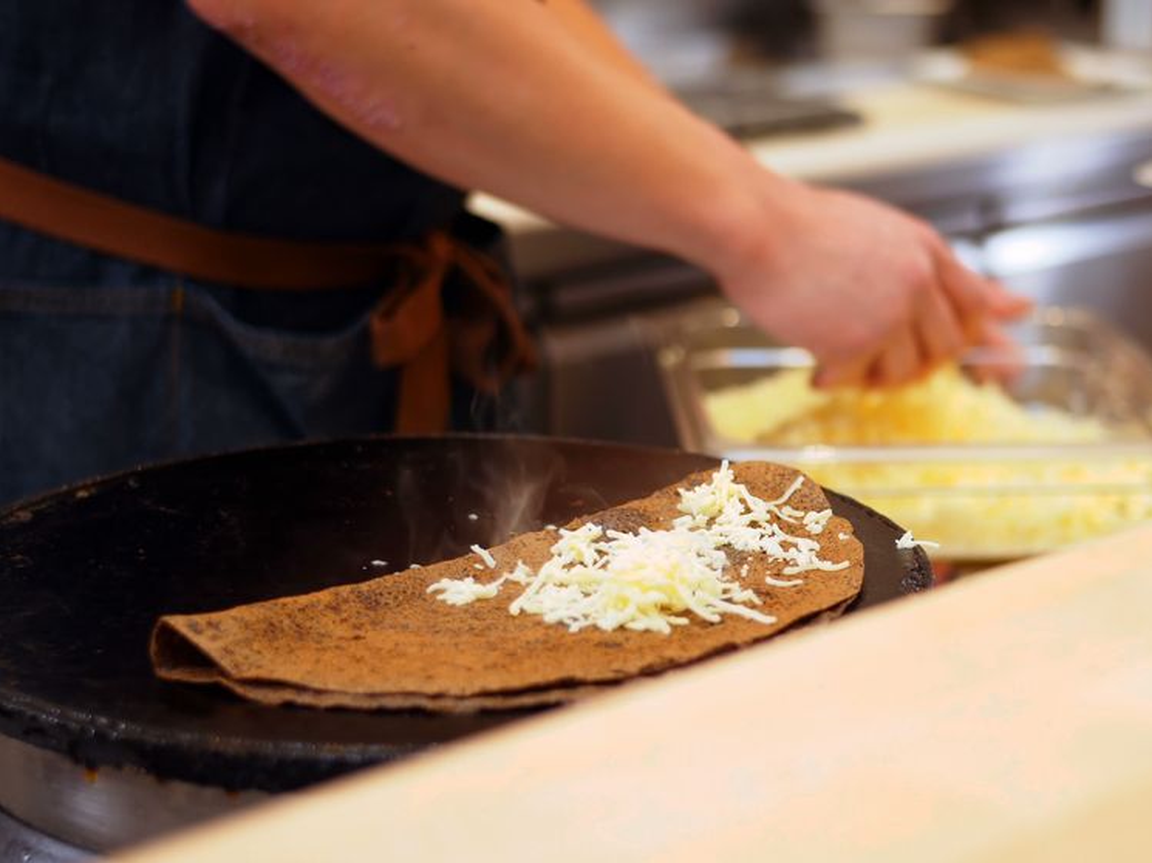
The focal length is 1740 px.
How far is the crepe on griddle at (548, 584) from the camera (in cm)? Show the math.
Edges: (158, 674), (823, 489)
Physical size ≈ 28.1 cm
Size in pixels = √((823 − 158)² + (674 − 489)²) = 690 px
Distance = focal length × physical size / size in pixels = 1740 × 28.1 / 690 = 70.9 cm
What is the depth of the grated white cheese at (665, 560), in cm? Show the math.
Edges: (463, 606), (800, 475)
Physical size ≈ 16.1 cm
Size in pixels = √((800 − 463)² + (606 − 475)²) = 362 px
Distance = focal length × physical size / size in pixels = 1740 × 16.1 / 362 = 77.4 cm
